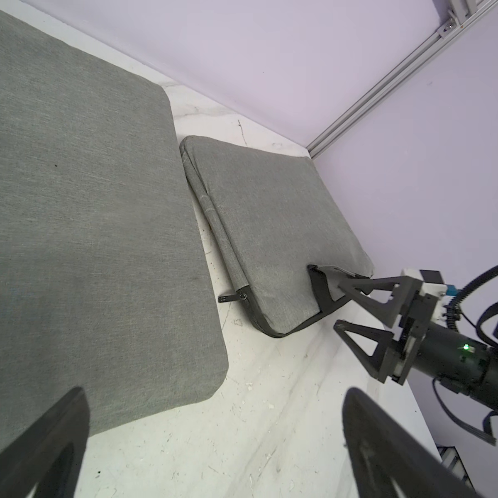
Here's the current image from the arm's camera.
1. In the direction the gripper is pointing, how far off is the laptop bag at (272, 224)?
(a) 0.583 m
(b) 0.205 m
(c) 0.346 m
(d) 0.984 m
(c) 0.346 m
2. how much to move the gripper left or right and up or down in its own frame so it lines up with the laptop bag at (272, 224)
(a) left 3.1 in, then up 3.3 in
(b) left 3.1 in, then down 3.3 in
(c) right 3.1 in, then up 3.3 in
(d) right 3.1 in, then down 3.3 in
(d) right 3.1 in, then down 3.3 in
